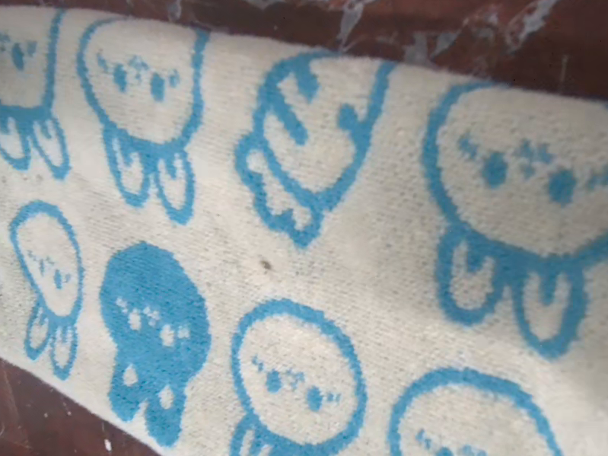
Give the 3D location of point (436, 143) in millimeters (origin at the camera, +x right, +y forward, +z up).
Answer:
(30, 115, 18)

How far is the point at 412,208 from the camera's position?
0.402 ft

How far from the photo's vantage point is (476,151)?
0.110m

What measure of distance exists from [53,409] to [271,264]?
0.559ft

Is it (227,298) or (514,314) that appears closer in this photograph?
(514,314)

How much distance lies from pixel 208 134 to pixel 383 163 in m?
0.056

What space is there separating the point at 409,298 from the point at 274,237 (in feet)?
0.143

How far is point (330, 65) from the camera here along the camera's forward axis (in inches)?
5.21

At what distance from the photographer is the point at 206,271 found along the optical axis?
172mm

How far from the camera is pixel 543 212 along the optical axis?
0.103 m

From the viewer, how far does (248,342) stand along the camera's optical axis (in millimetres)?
168

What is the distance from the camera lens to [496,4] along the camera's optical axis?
5.00 inches

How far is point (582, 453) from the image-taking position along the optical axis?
0.109m

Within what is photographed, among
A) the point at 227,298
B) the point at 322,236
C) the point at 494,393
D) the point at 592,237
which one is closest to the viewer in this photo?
the point at 592,237

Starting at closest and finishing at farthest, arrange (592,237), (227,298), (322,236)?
1. (592,237)
2. (322,236)
3. (227,298)

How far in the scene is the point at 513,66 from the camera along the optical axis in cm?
12.6

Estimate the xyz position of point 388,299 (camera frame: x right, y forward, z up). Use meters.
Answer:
(0.023, 0.135, -0.018)

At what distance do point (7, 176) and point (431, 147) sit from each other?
17.4 centimetres

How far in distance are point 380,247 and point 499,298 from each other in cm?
3.3

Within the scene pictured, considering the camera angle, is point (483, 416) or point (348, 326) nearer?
point (483, 416)

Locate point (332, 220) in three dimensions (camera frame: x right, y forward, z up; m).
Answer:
(0.009, 0.139, 0.001)

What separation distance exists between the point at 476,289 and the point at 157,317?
0.381 feet

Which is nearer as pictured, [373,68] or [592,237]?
[592,237]
